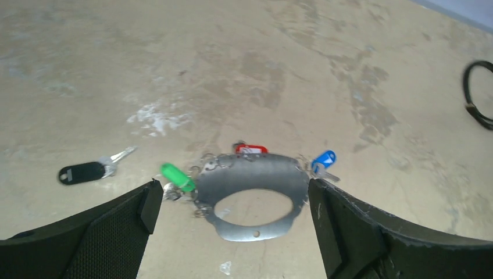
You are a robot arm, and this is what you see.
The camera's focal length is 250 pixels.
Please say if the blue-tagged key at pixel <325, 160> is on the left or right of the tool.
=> Right, I think.
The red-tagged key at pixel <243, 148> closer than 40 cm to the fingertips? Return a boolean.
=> True
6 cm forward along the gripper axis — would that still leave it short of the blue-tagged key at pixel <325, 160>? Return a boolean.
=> True
